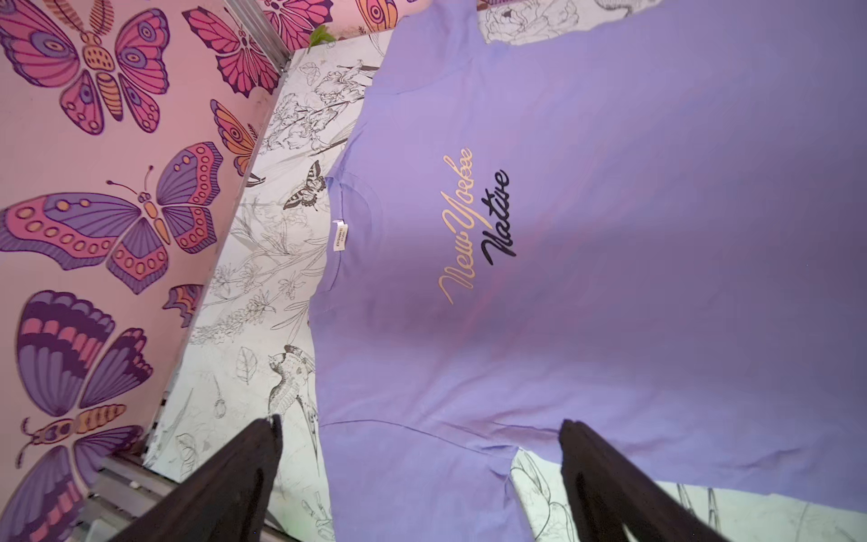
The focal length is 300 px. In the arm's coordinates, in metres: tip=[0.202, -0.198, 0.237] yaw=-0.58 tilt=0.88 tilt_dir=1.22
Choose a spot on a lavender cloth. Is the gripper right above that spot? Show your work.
Lavender cloth: pixel (664, 311)
Where the gripper would land: (482, 406)
Gap right in the image ≈ 0.173 m
Gap up in the image ≈ 0.077 m
Image right, in the arm's axes = (cos(yaw), sin(yaw)) = (cos(-0.58), sin(-0.58)) = (0.836, -0.548)
Image up, in the arm's axes = (-sin(yaw), cos(yaw)) = (0.548, 0.836)
Move = gap right * image right + gap up * image up = 0.173 * (0.836, -0.548) + 0.077 * (0.548, 0.836) = (0.187, -0.030) m
New position = tip + move = (0.202, -0.198) + (0.187, -0.030) = (0.389, -0.228) m
Distance to move = sqrt(0.187^2 + (-0.030)^2) = 0.189 m
Lined up (within 0.02 m)? 0.189 >= 0.02, so no
